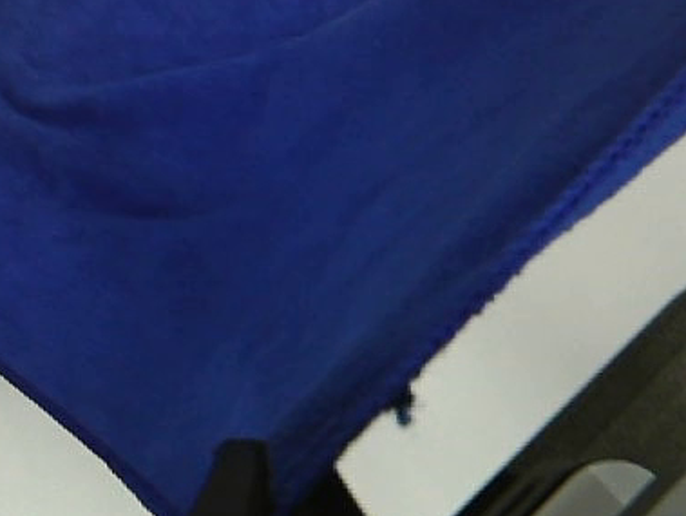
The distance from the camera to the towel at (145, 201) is 468 mm.
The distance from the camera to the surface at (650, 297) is 510 mm.
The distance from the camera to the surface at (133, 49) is 485 mm.
